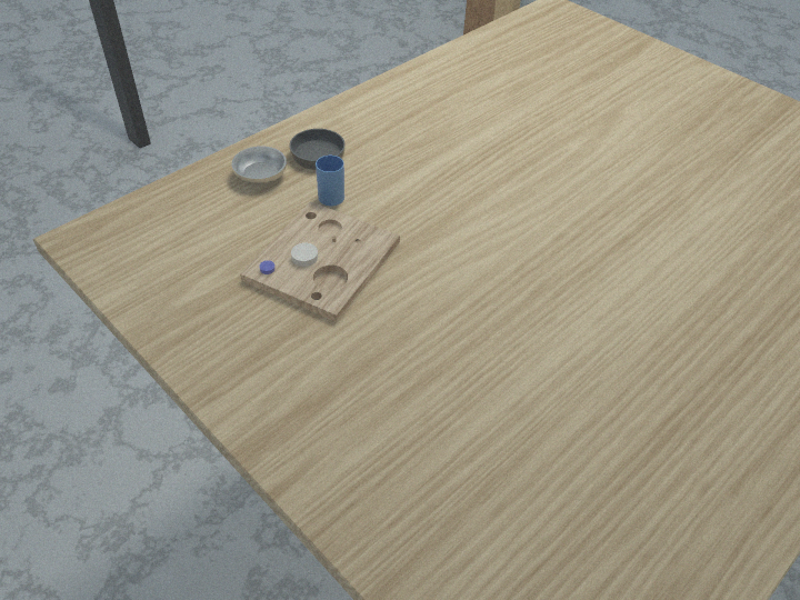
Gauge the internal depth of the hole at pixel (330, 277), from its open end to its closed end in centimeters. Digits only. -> 1.3
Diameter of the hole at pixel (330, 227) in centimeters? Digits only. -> 3.7
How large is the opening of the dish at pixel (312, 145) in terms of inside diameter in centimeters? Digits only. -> 9.0
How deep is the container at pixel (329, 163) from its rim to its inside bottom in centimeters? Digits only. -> 6.2
